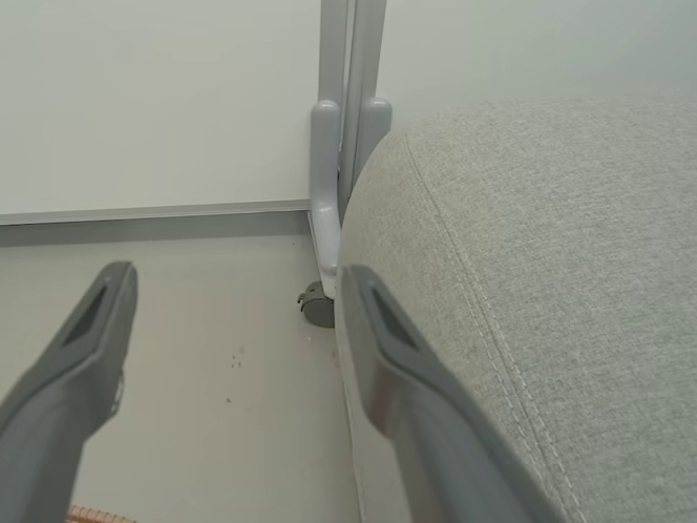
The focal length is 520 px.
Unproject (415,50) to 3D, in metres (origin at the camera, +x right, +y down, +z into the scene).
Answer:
(0.082, -0.266, 0.674)

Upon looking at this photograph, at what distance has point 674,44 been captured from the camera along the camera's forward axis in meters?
0.730

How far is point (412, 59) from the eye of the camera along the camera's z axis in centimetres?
68.0

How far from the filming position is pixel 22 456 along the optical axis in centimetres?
5.9

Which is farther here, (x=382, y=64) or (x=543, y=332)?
(x=382, y=64)

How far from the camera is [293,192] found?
0.778m

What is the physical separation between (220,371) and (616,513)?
0.488 meters

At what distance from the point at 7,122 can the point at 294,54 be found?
406 millimetres

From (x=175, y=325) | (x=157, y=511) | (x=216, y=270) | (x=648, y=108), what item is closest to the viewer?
(x=648, y=108)

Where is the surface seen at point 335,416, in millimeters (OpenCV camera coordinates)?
(-17, 173, 597)

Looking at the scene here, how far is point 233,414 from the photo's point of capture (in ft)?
1.913

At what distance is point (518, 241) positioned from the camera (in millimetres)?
309

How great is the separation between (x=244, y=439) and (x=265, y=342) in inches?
5.42

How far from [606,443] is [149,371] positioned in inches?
20.55

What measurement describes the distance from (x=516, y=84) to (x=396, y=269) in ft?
1.574

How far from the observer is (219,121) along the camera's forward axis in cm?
68.2

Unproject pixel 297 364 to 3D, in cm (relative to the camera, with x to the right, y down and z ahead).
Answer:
(-6.3, 12.8, 64.3)

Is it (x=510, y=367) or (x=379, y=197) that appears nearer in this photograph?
(x=510, y=367)

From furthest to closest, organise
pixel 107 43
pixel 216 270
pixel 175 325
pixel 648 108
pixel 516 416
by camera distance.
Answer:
pixel 216 270 > pixel 175 325 > pixel 107 43 > pixel 648 108 > pixel 516 416

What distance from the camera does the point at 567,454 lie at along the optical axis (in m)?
0.225

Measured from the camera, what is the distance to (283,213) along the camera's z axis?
87.9cm

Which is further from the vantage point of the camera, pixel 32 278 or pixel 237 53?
pixel 32 278

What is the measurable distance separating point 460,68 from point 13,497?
724mm
